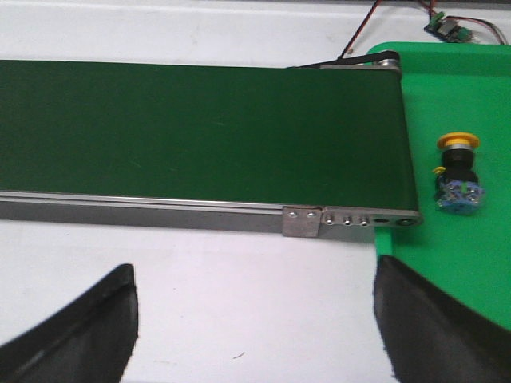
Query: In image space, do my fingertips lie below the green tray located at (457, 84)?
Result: Yes.
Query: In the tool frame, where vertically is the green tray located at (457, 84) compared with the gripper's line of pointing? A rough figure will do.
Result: The up/down move of the end effector in its own frame that lines it up with the green tray located at (457, 84) is 20 mm up.
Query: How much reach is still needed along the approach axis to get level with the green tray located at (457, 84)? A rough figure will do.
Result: The forward distance from the fingertips along the gripper's axis to the green tray located at (457, 84) is 346 mm.
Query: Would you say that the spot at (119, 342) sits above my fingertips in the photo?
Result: No.
